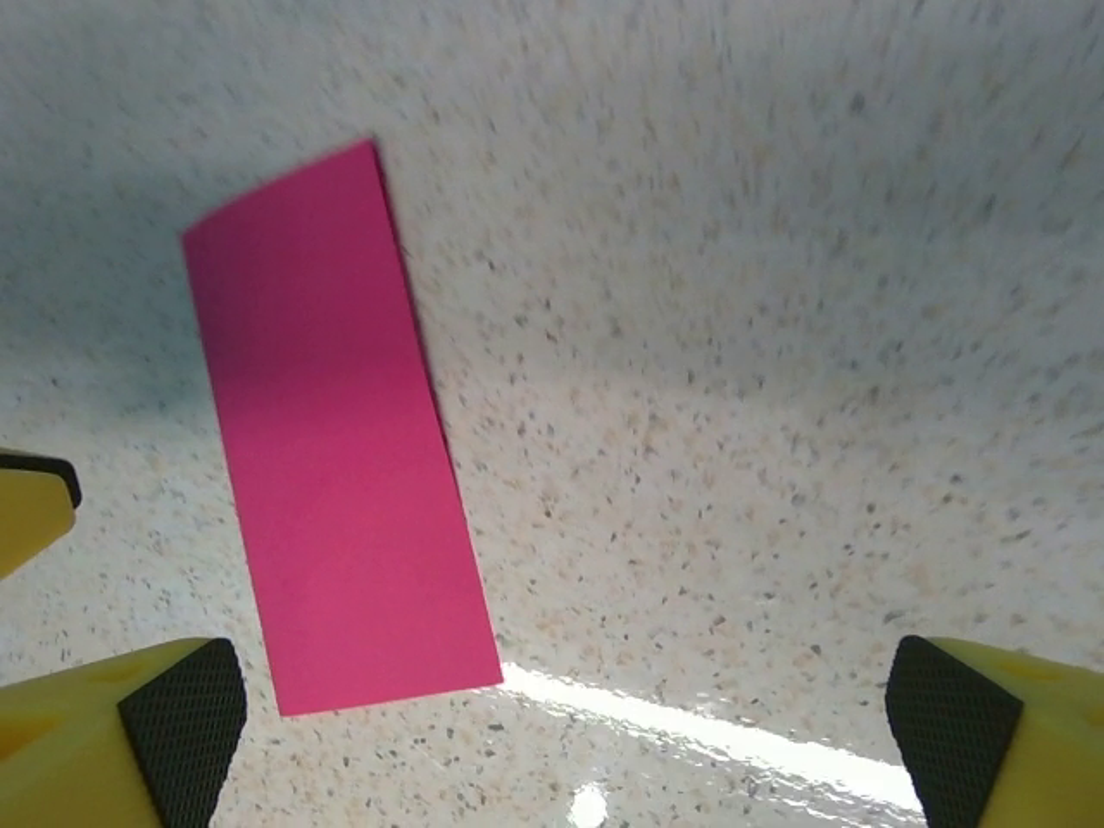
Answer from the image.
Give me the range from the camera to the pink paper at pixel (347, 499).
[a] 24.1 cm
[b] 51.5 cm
[a] 24.1 cm
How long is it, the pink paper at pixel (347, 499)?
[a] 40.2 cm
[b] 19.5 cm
[b] 19.5 cm
